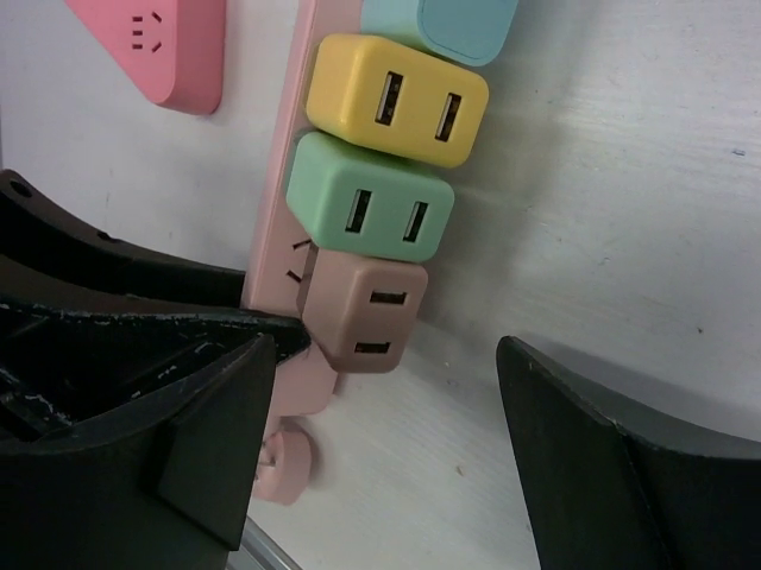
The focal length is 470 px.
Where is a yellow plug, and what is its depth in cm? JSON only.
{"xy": [398, 106], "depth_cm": 11.8}
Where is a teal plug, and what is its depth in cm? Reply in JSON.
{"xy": [440, 21], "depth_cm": 11.7}
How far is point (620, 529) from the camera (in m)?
0.071
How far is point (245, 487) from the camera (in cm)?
12.0
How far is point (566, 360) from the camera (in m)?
0.154
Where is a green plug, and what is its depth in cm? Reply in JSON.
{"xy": [375, 214], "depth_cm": 12.8}
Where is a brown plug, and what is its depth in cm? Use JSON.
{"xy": [363, 311], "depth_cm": 13.8}
